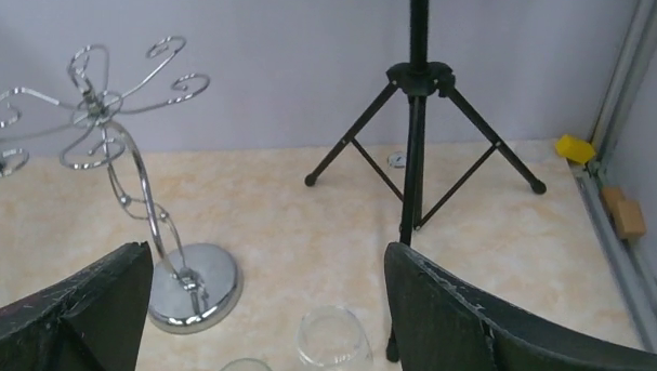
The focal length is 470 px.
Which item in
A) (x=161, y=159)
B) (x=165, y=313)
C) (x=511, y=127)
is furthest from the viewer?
(x=161, y=159)

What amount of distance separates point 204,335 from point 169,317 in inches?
2.15

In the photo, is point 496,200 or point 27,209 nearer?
point 496,200

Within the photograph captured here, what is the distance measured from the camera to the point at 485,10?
27.37 inches

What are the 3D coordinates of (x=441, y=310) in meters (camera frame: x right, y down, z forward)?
(0.023, 0.027, 0.102)

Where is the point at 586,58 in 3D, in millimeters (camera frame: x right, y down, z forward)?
(376, -186, 730)

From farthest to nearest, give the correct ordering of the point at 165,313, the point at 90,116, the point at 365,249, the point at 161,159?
the point at 161,159 > the point at 365,249 > the point at 165,313 > the point at 90,116

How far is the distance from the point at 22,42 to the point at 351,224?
66.0 cm

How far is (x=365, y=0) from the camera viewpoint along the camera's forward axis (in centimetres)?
69.8

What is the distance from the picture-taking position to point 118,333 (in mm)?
111

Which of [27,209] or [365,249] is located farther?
[27,209]

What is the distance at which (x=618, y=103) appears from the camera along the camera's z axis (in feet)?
2.456

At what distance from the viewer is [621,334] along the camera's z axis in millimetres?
573

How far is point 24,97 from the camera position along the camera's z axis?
2.825ft

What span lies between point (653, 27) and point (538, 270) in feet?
1.164

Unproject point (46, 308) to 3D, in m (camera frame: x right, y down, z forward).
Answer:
(-0.054, 0.024, 0.083)

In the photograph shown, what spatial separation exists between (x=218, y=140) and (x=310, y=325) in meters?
0.563

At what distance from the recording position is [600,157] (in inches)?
31.63

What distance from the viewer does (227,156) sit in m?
0.895

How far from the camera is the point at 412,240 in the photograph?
0.700 m

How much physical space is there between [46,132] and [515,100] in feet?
2.919

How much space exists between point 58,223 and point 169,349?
0.381 m

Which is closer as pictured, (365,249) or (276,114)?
(365,249)
